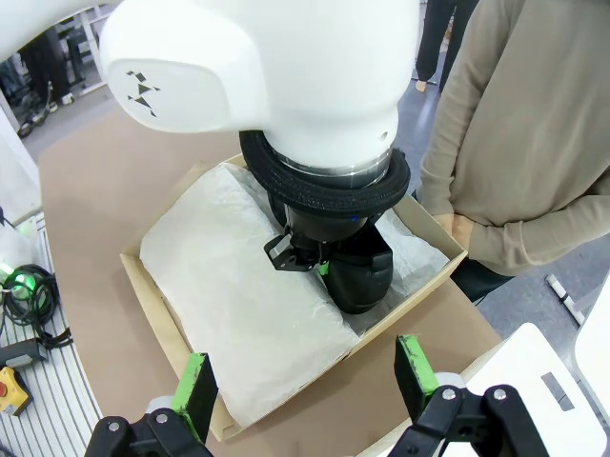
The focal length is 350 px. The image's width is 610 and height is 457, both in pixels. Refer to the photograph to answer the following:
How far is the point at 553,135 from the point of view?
348 mm

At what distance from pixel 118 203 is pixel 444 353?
2.149ft

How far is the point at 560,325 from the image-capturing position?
1.153 meters

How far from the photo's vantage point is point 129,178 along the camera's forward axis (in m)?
0.674

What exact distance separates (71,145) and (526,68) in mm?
1004

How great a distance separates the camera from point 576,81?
0.280 m

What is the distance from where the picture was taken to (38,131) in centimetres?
195.1

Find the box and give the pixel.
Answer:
(144, 287)

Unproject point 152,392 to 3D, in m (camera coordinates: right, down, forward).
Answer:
(-0.221, 0.231, 0.456)

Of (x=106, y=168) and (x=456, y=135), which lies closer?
(x=456, y=135)

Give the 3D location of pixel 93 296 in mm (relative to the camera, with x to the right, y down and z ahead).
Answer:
(-369, 103, 544)

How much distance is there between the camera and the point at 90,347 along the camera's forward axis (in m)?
0.498

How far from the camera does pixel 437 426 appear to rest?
0.249 ft

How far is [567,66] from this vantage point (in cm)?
27.9

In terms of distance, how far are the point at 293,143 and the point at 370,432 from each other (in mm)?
385

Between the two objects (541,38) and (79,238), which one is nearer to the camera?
(541,38)

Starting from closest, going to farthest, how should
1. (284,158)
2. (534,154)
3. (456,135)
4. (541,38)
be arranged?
(284,158), (541,38), (534,154), (456,135)

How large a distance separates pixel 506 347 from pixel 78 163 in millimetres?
926
